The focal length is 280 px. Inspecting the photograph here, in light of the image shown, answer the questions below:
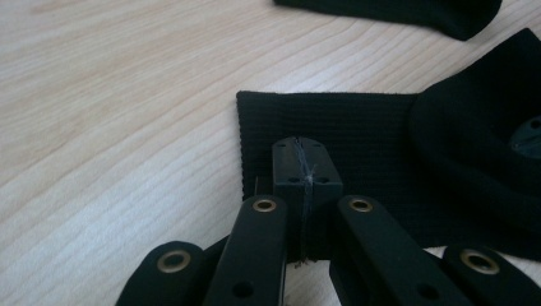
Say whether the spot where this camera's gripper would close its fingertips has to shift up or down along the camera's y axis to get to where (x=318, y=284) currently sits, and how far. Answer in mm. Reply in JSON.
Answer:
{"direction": "down", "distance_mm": 40}

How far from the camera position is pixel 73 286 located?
0.313 ft

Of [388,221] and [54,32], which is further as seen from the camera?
[54,32]

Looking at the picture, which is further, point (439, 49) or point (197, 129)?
point (439, 49)

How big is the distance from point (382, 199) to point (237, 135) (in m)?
0.063

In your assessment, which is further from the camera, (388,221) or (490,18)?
(490,18)

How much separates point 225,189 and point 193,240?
0.023m

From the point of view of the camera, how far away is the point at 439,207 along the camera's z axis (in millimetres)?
100

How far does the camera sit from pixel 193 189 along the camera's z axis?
113mm

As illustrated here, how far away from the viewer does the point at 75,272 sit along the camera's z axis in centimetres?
9.8

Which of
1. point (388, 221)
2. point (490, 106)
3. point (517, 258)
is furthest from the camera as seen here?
point (490, 106)

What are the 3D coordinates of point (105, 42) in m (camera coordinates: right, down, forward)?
(-0.088, -0.059, 0.147)

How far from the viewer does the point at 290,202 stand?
74mm

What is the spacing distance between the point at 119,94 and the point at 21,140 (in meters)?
0.044

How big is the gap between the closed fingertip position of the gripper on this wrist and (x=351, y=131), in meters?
0.030

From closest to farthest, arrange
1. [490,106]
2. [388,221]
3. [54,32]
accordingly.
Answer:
[388,221], [490,106], [54,32]

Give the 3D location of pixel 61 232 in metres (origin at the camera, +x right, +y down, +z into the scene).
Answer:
(-0.078, 0.030, 0.103)

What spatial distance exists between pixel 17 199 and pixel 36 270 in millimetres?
31

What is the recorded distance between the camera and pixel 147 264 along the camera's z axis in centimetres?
5.5

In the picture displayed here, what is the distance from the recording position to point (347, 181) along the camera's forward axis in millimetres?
103

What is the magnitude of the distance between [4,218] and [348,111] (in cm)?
14.7

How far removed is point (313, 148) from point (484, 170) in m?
0.070

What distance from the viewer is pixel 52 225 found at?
0.342 ft

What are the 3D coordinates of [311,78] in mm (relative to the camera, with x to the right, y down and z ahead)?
(21, -39, 144)

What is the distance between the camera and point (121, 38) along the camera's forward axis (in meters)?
0.149

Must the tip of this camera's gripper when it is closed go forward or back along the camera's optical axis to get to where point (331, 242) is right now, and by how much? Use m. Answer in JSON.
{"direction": "back", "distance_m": 0.037}

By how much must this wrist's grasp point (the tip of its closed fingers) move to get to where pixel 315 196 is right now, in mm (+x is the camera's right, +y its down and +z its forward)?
(2, 4, -40)
